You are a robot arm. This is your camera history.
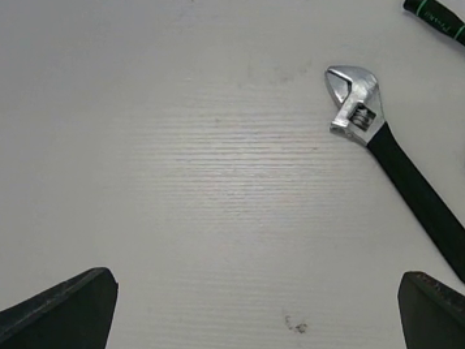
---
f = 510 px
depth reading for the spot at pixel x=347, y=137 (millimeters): 372
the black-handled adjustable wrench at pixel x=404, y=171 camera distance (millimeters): 351
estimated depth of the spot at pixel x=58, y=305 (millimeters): 114
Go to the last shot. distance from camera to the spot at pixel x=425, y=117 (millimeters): 368
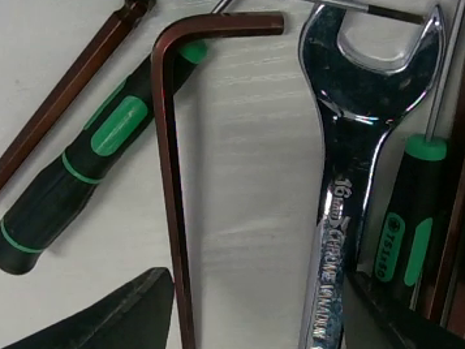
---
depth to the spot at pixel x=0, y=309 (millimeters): 200
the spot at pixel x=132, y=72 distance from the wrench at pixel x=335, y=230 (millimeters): 69
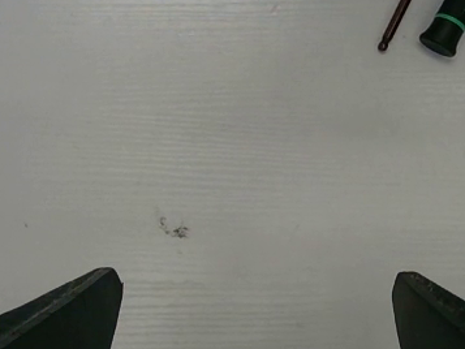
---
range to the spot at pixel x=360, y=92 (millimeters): 265
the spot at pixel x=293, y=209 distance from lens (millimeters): 275
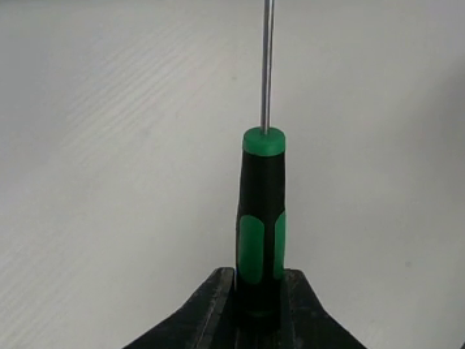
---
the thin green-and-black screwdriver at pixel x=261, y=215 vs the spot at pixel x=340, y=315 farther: spot at pixel x=340, y=315
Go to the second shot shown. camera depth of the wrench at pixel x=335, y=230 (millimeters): 140
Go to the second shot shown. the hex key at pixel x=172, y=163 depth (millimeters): 136
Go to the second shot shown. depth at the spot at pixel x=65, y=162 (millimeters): 144
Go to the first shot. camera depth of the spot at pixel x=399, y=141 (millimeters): 366
